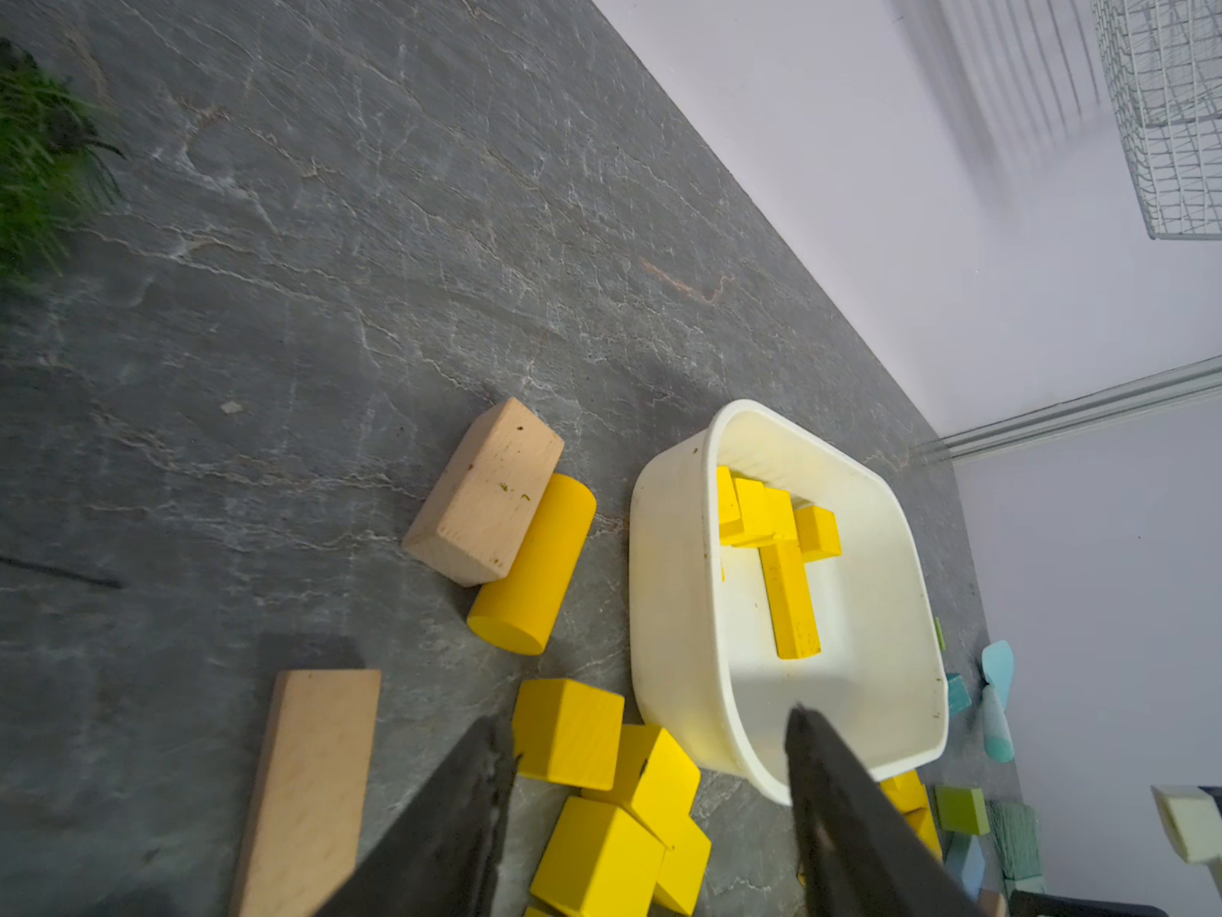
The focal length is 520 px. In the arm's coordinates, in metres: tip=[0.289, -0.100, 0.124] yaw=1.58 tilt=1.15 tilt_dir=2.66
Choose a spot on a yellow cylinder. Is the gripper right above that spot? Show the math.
Yellow cylinder: at (533, 563)
Spot straight below the gripper: (386, 737)
Error right in the picture ≈ 0.029 m
Error up in the picture ≈ 0.053 m
Picture right, in the arm's axes = (cos(yaw), sin(yaw)) = (cos(1.58), sin(1.58)) = (-0.009, 1.000)
Picture up, in the arm's axes = (-sin(yaw), cos(yaw)) = (-1.000, -0.009)
Move = error right × picture right + error up × picture up = 0.029 × (-0.009, 1.000) + 0.053 × (-1.000, -0.009) = (-0.053, 0.029) m
New position = tip + move = (0.289, -0.100) + (-0.053, 0.029) = (0.236, -0.071) m
Length of the move = √((-0.053)² + 0.029²) = 0.060 m
Lined up (within 0.02 m)? 0.060 ≥ 0.02, so no
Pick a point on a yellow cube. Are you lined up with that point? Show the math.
Yellow cube: at (568, 731)
Spot straight below the gripper: (386, 737)
Error right in the picture ≈ 0.049 m
Error up in the picture ≈ 0.002 m
Picture right, in the arm's axes = (cos(yaw), sin(yaw)) = (cos(1.58), sin(1.58)) = (-0.009, 1.000)
Picture up, in the arm's axes = (-sin(yaw), cos(yaw)) = (-1.000, -0.009)
Move = error right × picture right + error up × picture up = 0.049 × (-0.009, 1.000) + 0.002 × (-1.000, -0.009) = (-0.002, 0.049) m
New position = tip + move = (0.289, -0.100) + (-0.002, 0.049) = (0.287, -0.051) m
Length of the move = √((-0.002)² + 0.049²) = 0.049 m
Lined up (within 0.02 m)? 0.049 ≥ 0.02, so no
